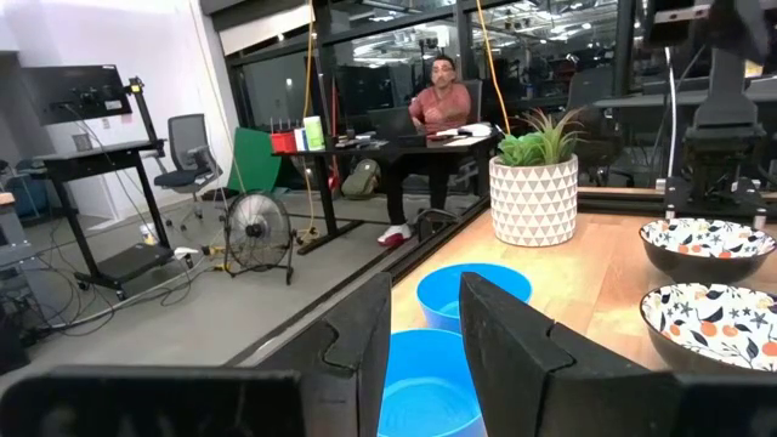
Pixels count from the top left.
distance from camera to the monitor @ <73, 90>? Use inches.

It's roughly 101.3 inches from the lens.

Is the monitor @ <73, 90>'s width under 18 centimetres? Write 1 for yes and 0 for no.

0

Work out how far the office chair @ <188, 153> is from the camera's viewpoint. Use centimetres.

It's about 346.7 centimetres away.

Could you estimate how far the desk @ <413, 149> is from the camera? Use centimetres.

Approximately 202.9 centimetres.

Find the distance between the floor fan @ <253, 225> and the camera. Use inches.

I'd say 101.1 inches.

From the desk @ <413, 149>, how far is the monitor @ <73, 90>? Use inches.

Around 92.1 inches.

